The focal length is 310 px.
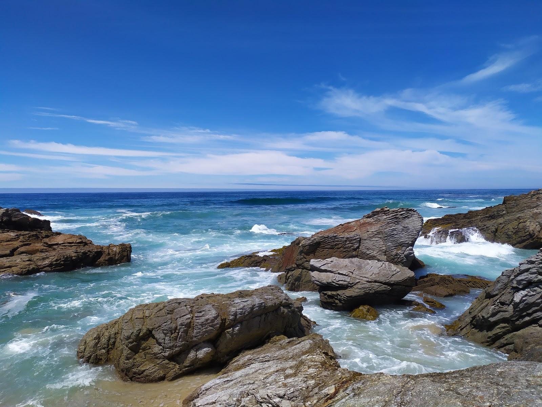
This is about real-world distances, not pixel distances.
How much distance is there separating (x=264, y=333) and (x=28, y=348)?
6.54m

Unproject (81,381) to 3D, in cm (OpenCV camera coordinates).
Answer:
(-420, 395, 696)

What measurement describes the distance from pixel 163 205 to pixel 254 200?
19.4m

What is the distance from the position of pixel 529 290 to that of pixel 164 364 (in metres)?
9.31

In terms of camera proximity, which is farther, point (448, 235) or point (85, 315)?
point (448, 235)

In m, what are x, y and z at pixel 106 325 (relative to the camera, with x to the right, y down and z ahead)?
(-4.30, 3.17, 8.18)

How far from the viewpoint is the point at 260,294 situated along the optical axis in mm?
8234

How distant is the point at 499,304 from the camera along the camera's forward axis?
8609mm

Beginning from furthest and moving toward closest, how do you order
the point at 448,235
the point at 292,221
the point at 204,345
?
the point at 292,221 → the point at 448,235 → the point at 204,345

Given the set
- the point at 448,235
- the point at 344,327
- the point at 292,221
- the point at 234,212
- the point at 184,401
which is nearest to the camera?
the point at 184,401

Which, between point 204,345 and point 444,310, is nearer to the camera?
point 204,345

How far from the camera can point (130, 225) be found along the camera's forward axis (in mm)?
32938

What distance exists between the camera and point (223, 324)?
23.6 ft

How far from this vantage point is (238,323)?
24.0 ft

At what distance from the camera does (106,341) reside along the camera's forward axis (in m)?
7.77

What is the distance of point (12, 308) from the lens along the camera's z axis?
11414mm

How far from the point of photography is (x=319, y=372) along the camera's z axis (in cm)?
487

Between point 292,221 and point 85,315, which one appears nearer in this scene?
point 85,315

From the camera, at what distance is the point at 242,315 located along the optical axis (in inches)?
289

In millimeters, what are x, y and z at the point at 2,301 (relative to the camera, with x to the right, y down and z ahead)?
(-10330, 3778, 12070)

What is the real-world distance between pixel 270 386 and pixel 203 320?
9.19ft

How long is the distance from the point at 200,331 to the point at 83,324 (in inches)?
218

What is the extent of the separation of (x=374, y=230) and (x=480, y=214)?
16.1 meters
